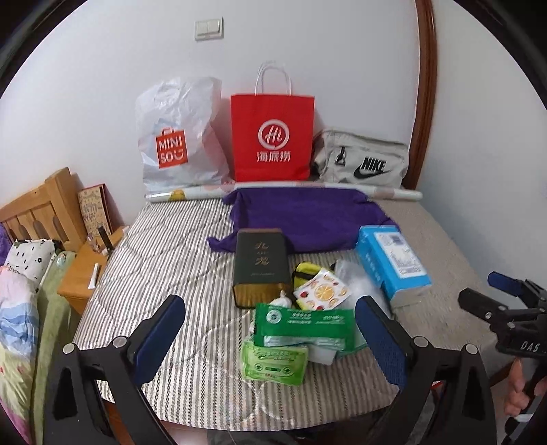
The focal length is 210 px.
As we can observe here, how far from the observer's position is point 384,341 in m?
0.074

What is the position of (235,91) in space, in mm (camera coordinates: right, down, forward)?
(-107, -449, 527)

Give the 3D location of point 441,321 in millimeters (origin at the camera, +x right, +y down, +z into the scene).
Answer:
(312, 152, 265)

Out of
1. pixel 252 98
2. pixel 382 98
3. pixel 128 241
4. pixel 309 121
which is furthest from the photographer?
pixel 382 98

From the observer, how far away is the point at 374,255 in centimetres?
33.0

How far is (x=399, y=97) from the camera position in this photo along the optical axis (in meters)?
0.552

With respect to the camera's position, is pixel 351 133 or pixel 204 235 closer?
pixel 204 235

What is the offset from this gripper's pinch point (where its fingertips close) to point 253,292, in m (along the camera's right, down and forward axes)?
(-0.022, 0.039, 0.146)

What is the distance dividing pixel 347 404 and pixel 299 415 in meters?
0.062

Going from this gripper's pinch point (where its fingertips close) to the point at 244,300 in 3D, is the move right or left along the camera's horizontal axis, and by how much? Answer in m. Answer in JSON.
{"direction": "left", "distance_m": 0.036}

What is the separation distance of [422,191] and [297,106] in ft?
2.075

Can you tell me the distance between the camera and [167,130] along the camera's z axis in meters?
0.437

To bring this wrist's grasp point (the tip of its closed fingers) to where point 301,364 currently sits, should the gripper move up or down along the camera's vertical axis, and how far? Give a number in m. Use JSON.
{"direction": "down", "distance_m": 0.106}

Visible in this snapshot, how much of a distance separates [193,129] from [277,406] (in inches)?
22.48

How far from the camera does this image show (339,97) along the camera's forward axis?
56.3 cm

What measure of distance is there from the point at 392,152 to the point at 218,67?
0.616 meters

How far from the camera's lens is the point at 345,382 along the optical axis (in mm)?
213

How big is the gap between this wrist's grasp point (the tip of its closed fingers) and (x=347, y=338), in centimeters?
15.5

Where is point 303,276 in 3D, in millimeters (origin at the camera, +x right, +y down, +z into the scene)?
(50, 59, 314)

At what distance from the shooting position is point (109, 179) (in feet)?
2.056

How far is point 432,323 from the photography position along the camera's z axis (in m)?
0.264

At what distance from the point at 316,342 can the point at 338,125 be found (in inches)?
26.93

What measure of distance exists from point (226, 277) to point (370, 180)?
51.2 cm

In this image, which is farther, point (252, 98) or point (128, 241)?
point (252, 98)

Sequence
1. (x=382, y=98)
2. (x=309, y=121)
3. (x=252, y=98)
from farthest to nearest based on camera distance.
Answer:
(x=382, y=98)
(x=309, y=121)
(x=252, y=98)

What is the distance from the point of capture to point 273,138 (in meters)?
0.534

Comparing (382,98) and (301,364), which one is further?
(382,98)
